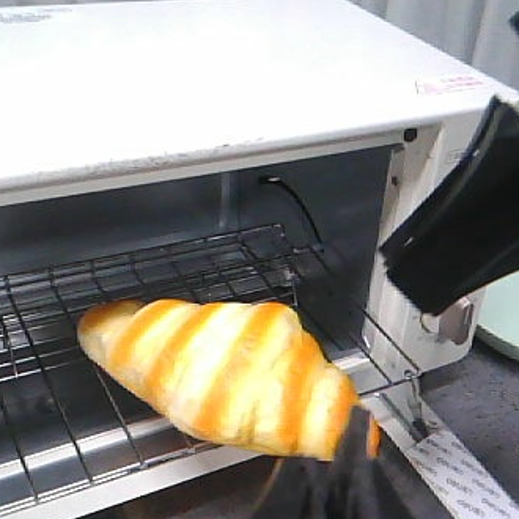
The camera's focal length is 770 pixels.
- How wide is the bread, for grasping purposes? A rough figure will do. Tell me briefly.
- Maybe 7 centimetres.
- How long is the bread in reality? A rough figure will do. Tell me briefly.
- Estimated 14 centimetres.
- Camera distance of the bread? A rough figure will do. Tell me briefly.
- 35 centimetres from the camera.
